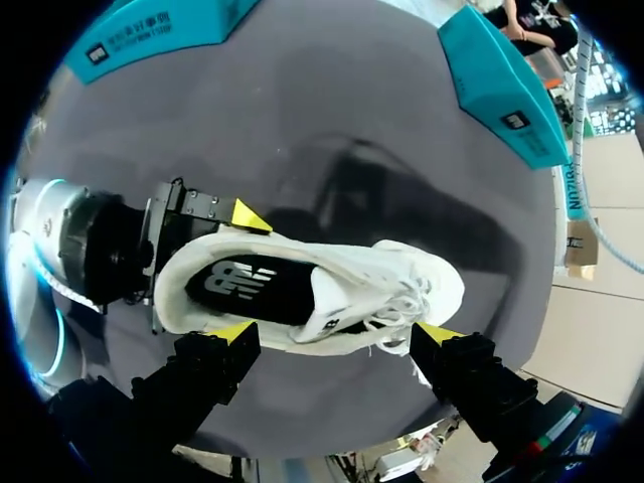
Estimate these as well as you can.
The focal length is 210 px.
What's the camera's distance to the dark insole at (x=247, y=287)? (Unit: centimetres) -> approx. 16.4 centimetres
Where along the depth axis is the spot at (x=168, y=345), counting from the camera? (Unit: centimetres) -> approx. 17.0 centimetres
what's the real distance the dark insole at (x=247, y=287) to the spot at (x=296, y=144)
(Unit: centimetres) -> approx. 15.3 centimetres
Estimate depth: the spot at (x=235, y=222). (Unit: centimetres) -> approx. 15.3 centimetres
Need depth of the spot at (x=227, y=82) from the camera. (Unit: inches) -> approx. 6.8 inches
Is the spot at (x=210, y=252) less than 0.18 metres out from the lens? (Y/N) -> Y
